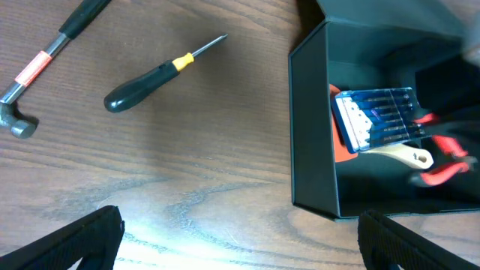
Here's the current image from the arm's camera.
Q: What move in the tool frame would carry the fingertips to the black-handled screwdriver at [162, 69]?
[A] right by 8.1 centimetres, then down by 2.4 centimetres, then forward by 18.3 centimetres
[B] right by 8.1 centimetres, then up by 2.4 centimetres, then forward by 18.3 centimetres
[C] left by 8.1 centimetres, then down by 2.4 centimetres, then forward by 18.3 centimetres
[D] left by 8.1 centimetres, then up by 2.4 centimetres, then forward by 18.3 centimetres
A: D
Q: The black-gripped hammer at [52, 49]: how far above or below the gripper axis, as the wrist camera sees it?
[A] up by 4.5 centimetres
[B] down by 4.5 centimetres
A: A
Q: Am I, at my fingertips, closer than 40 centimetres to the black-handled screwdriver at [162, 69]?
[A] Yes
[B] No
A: A
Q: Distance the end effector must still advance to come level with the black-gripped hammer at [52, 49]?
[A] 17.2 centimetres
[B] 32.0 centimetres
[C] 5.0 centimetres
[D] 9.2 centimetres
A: A
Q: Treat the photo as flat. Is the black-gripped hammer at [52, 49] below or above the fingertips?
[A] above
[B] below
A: A
